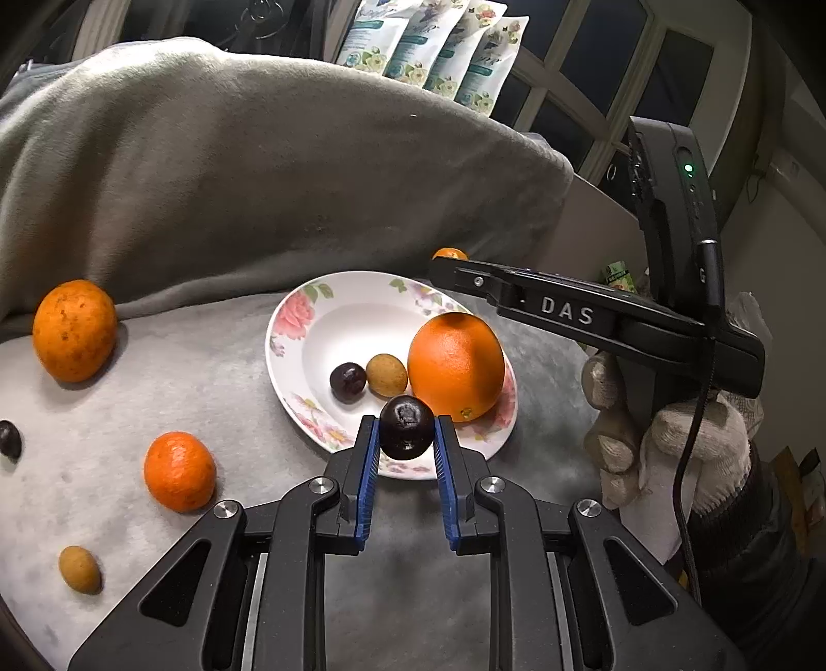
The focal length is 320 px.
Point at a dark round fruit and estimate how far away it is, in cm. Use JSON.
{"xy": [406, 428], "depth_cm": 10.9}
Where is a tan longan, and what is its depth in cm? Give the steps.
Location: (386, 375)
Edges: (367, 380), (406, 372)
Apparent span = √((406 − 367)² + (380 − 372)²) = 40 px
True span ≈ 2.6 cm
Depth = focal length × true span ÷ apparent span = 320 × 2.6 ÷ 40 = 20.8 cm
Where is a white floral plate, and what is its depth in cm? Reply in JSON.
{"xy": [330, 330], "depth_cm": 23.1}
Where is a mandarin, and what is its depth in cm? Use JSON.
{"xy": [179, 470], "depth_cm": 10.8}
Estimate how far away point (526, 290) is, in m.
0.11
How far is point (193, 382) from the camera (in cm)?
17.1
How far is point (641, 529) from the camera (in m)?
0.11
